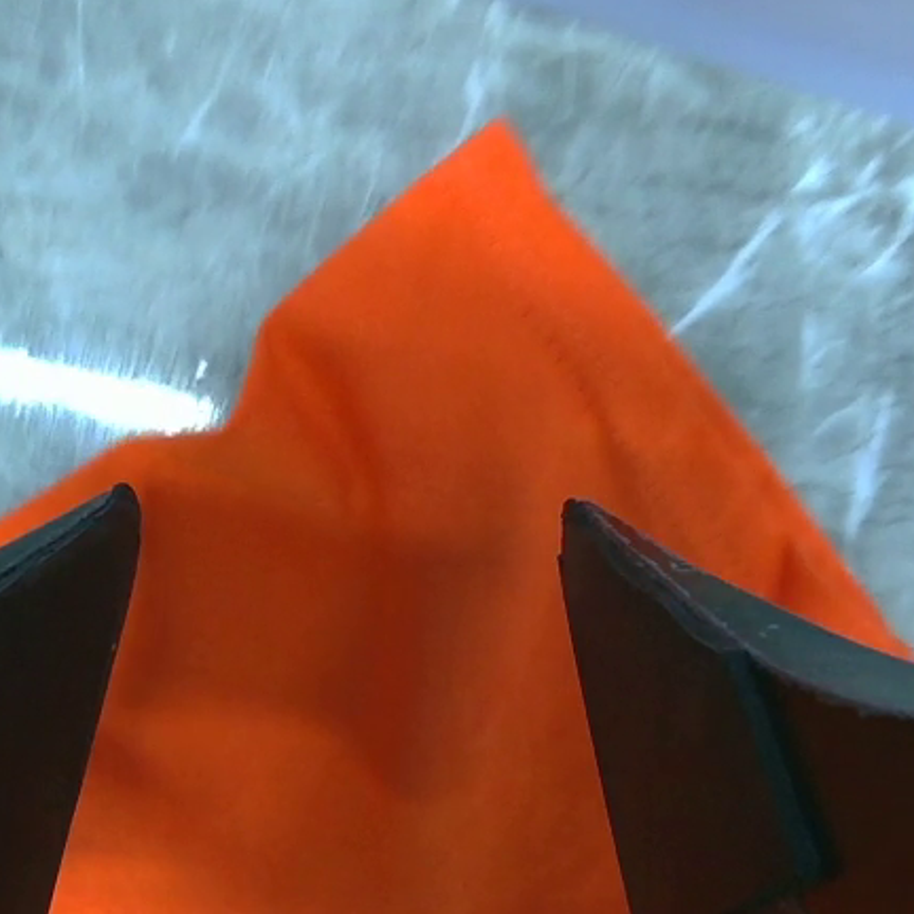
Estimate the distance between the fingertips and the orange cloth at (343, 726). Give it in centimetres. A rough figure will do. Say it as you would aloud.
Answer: Five centimetres
